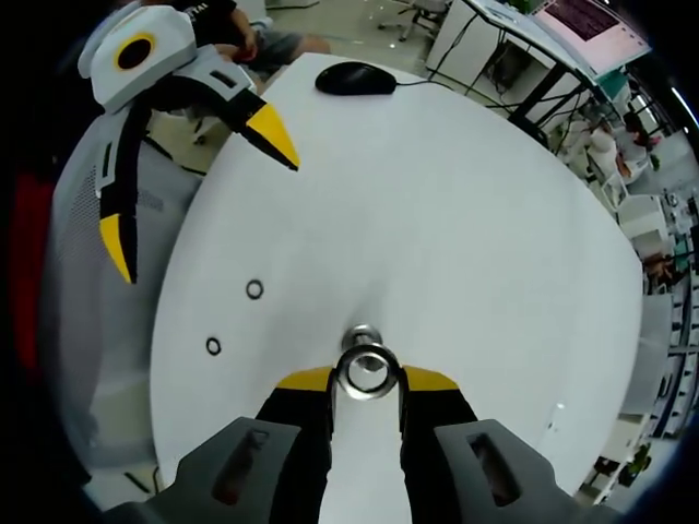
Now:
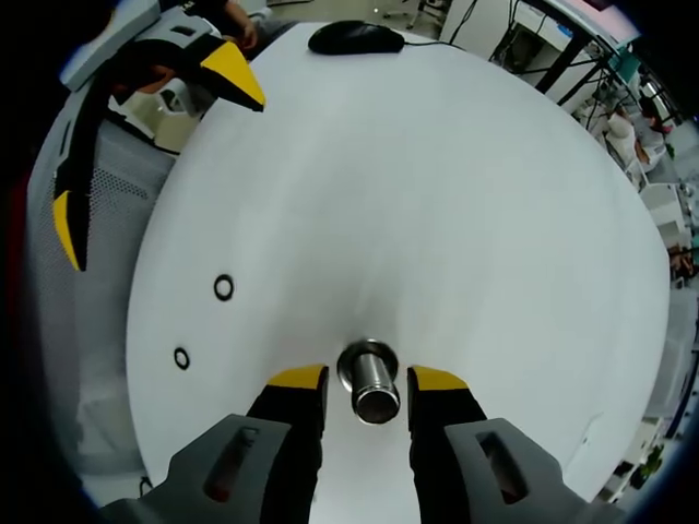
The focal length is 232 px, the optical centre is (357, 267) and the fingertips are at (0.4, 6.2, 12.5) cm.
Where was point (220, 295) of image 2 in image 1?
[251, 295]
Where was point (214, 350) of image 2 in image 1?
[244, 339]
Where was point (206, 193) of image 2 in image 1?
[237, 215]
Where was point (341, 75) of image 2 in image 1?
[344, 116]
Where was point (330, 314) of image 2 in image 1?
[336, 313]
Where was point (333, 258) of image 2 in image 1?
[340, 270]
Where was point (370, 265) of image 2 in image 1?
[368, 278]
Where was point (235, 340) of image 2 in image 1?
[262, 330]
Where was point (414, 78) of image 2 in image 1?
[405, 119]
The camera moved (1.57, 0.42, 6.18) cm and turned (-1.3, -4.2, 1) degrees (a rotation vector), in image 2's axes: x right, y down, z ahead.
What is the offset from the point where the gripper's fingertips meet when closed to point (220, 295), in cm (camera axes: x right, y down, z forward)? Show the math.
In image 1: (251, 295)
Lens distortion: too large to triangulate
Depth: about 14.5 cm
Right of the camera: about -9.8 cm
Down from the camera: about 2.0 cm
From the fingertips = (right, down, depth) - fingertips = (-9.8, 2.0, 14.5) - (0.4, 6.2, 12.5) = (-10.2, -4.2, 2.0) cm
Would closing now pinch that exact spot? no
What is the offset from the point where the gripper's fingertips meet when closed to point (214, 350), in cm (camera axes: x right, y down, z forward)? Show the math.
In image 1: (244, 339)
Lens distortion: too large to triangulate
Depth: about 14.0 cm
Right of the camera: about -10.5 cm
Down from the camera: about 6.2 cm
From the fingertips = (right, down, depth) - fingertips = (-10.5, 6.2, 14.0) - (0.4, 6.2, 12.5) = (-10.9, 0.0, 1.5) cm
Would closing now pinch that exact spot? no
